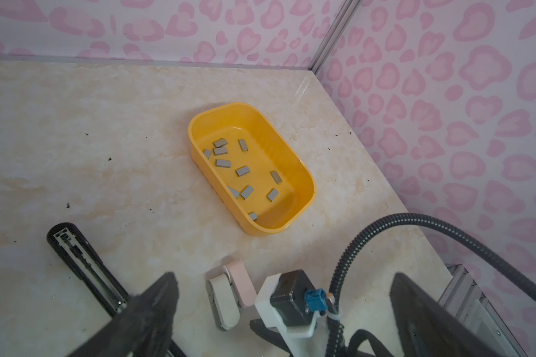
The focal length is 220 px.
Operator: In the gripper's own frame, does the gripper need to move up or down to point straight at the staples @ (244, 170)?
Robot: In the gripper frame, the vertical direction toward the staples @ (244, 170) is down.
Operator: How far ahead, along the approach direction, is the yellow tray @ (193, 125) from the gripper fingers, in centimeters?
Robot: About 31.3 cm along the axis.
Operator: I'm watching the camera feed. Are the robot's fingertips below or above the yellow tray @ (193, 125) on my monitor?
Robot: In the picture, the robot's fingertips are below the yellow tray @ (193, 125).
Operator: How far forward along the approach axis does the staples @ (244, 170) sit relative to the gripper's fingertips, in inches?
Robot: 12.9 in.
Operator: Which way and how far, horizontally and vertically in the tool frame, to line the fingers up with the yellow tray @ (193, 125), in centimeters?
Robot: The gripper should go 15.1 cm left and 3.8 cm down.
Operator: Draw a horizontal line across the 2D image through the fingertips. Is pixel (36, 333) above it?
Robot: No.
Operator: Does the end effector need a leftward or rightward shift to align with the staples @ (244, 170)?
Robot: For the staples @ (244, 170), it's left.
